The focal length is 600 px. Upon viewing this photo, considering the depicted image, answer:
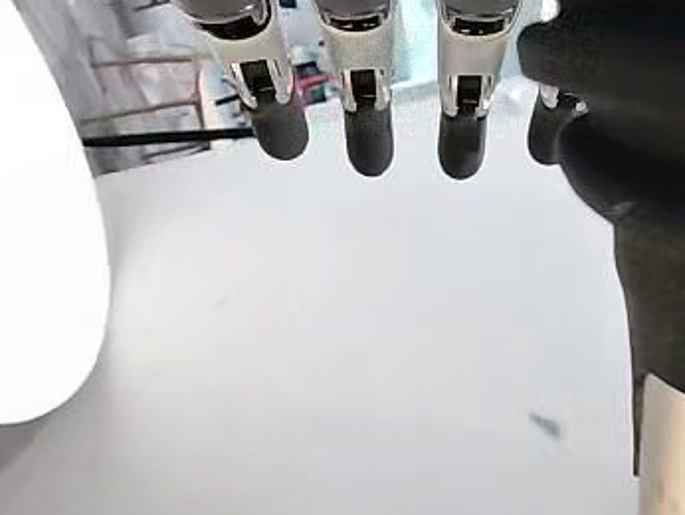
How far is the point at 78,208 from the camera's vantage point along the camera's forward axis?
1.036m

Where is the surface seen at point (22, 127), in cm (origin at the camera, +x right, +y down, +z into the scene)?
(-45.1, -18.1, 95.5)

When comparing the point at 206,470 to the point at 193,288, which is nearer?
the point at 206,470

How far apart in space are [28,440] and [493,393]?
657 millimetres

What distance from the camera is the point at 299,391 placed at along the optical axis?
0.851m

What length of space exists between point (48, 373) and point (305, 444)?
0.335 m

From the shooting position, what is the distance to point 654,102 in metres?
0.059

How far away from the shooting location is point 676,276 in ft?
0.216

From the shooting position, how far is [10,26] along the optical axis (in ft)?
3.337

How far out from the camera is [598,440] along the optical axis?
672 mm

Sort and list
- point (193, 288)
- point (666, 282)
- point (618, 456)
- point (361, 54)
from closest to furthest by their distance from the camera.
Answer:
point (666, 282), point (361, 54), point (618, 456), point (193, 288)

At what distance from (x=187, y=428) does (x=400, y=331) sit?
0.331 metres

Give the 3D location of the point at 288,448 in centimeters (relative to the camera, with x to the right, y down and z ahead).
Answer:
(-7.0, 25.1, 77.9)

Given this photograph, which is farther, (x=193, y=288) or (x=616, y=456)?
(x=193, y=288)

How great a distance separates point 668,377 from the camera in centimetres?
7.2

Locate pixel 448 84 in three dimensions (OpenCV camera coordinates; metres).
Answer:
(0.031, -0.050, 0.175)

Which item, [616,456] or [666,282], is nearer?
[666,282]

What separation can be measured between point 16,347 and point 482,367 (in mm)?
576

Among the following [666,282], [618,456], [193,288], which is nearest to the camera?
[666,282]

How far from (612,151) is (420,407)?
74.6 centimetres

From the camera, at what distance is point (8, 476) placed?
84.9cm

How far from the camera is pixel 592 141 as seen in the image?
2.67 inches

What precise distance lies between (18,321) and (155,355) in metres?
0.227
